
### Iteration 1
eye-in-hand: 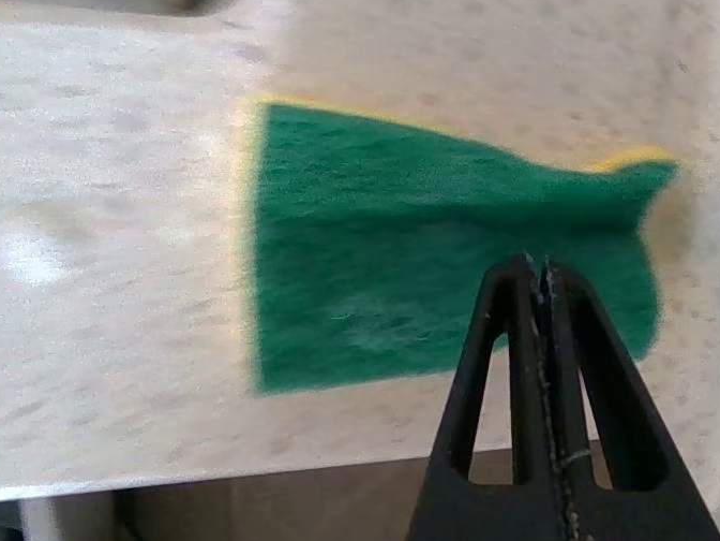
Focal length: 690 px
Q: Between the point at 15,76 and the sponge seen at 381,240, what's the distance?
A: About 8.0 centimeters apart.
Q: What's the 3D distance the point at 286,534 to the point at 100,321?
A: I get 102.5 centimeters.

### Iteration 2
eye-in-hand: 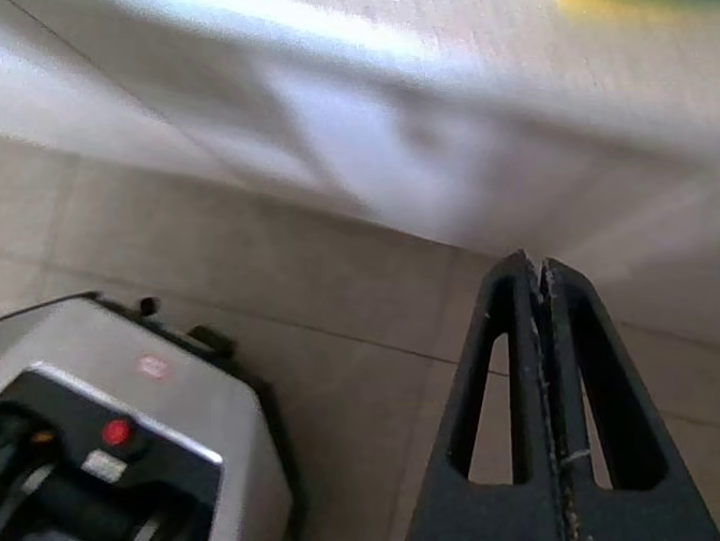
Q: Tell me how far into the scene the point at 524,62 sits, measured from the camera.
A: Somewhere near 25.0 centimeters.
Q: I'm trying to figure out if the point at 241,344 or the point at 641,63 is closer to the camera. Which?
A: The point at 641,63 is nearer the lens.
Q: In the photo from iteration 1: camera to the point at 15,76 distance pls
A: About 15.0 centimeters.
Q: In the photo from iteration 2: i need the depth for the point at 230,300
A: The depth is 108.3 centimeters.
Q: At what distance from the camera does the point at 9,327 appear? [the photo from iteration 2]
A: The camera is 88.7 centimeters from the point at 9,327.
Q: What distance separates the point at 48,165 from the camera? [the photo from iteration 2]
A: The depth is 112.6 centimeters.
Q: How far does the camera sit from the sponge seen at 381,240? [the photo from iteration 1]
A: Its depth is about 16.7 centimeters.
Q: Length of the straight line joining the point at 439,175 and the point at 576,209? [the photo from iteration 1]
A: Straight line: 3.6 centimeters.
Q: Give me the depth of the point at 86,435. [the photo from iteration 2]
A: 86.3 centimeters.
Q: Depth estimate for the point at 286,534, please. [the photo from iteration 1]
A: It's about 110.0 centimeters away.
